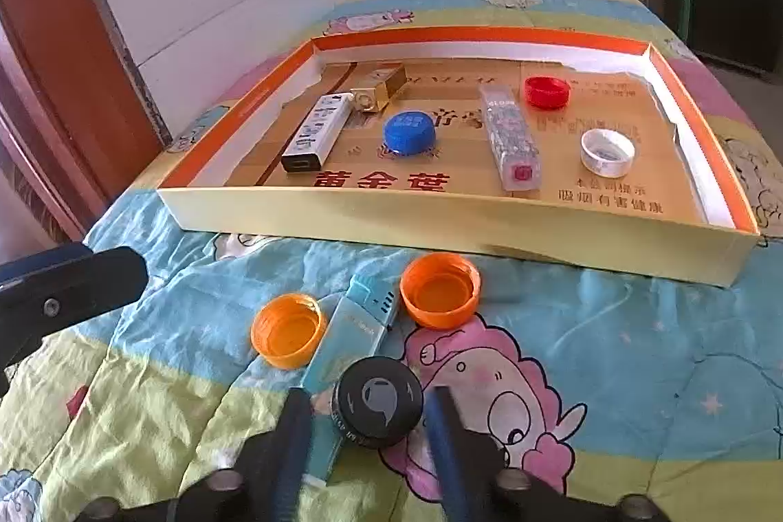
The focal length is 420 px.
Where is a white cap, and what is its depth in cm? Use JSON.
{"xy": [608, 153], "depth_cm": 19.3}
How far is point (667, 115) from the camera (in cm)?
21.6
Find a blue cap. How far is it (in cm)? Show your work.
Location: (407, 132)
Endpoints: (382, 133), (435, 133)
Span in pixels = 435 − 382 = 53 px
Real span ≈ 3.0 cm
Depth = focal length × real span ÷ span in pixels = 420 × 3.0 ÷ 53 = 23.8 cm
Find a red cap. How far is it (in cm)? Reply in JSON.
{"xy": [545, 90], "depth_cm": 23.8}
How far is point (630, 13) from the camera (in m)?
0.395
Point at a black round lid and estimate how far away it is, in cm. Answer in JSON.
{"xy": [377, 401], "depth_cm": 13.0}
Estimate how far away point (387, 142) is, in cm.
23.6
